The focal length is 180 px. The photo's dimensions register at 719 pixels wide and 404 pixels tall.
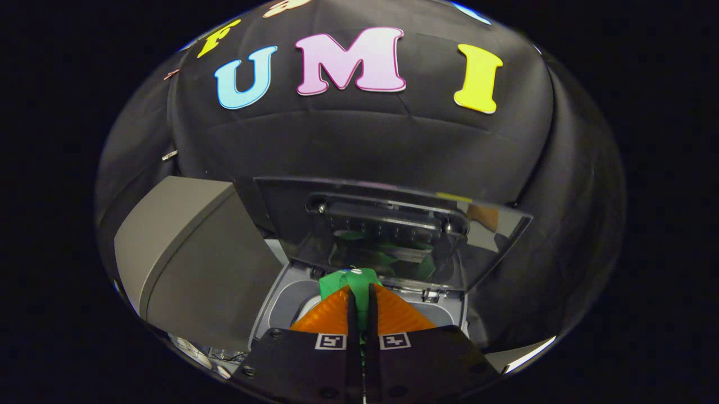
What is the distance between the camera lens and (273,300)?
30.1 centimetres

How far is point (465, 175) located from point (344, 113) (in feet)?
1.701

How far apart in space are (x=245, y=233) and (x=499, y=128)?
81.6cm

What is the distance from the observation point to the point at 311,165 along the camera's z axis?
27.70 inches

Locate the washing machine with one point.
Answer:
(281, 300)

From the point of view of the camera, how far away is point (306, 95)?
50.2 centimetres

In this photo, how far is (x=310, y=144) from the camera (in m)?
0.638

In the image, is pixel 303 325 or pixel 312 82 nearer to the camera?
pixel 303 325

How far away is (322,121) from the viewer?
570 mm

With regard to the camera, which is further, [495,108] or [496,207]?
[495,108]

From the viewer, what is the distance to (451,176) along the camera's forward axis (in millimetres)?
628

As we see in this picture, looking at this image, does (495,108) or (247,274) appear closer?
(247,274)

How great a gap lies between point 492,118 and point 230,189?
2.511 ft

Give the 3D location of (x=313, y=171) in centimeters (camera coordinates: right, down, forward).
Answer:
(-21.4, -16.1, 72.1)

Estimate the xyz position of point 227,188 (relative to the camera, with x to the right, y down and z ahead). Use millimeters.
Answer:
(-220, -31, 226)

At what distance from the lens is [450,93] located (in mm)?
424

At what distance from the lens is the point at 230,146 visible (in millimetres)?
668

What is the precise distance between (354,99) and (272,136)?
1.235 ft
